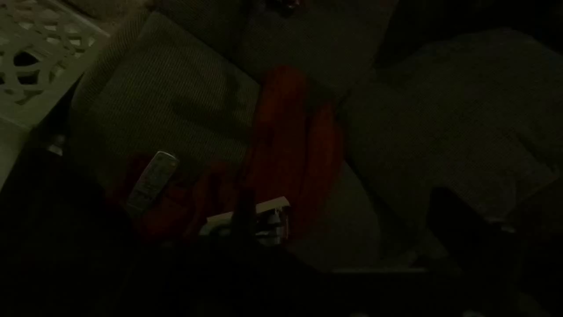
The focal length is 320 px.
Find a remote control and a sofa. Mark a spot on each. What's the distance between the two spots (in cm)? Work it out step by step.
Remote control: pixel (154, 180), depth ≈ 61.8 cm
Sofa: pixel (158, 97), depth ≈ 61.5 cm
Offset in the image plane ≈ 16.0 cm
Depth offset = 61.8 - 61.5 = 0.3 cm
Straight-line distance = sqrt(offset in the image plane^2 + depth offset^2) = sqrt(16.0^2 + 0.3^2) = 16.0 cm
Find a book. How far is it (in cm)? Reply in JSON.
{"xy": [272, 220], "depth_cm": 68.3}
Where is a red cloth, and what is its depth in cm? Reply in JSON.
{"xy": [281, 132], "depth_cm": 72.6}
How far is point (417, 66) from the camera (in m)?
0.84
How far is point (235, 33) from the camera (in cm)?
79.3
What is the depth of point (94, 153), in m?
0.61
